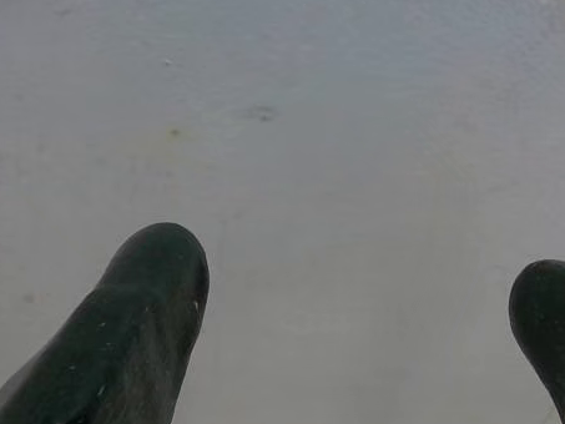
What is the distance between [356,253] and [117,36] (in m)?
0.29

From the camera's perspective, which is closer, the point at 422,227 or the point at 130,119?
the point at 130,119

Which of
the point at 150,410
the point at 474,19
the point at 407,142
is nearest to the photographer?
the point at 150,410

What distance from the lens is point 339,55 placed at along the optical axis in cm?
41.2

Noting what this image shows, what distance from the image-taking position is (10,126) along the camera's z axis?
0.43 m

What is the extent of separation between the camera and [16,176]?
17.79 inches

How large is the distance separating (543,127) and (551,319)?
0.44 m

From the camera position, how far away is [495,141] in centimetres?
46.4

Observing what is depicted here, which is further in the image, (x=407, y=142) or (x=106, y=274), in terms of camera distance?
(x=407, y=142)

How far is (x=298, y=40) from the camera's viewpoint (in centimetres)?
40.5

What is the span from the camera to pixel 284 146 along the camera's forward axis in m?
0.45

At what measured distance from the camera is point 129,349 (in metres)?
0.07

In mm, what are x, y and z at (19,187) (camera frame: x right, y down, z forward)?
(-225, -20, 458)

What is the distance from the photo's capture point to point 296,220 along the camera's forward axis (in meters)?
0.49

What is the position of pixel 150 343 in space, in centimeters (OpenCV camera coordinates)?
(-1.8, 1.8, 7.2)

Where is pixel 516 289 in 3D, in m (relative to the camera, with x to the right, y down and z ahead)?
(0.048, 0.016, 0.098)

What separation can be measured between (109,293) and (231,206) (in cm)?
40.7

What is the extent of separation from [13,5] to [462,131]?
0.37 m

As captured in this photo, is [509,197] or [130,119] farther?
[509,197]

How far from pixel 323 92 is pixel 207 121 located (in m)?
0.10

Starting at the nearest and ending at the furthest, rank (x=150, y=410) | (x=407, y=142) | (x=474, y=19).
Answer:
(x=150, y=410), (x=474, y=19), (x=407, y=142)

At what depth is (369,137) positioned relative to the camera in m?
0.45

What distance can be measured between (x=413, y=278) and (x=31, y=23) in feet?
1.36
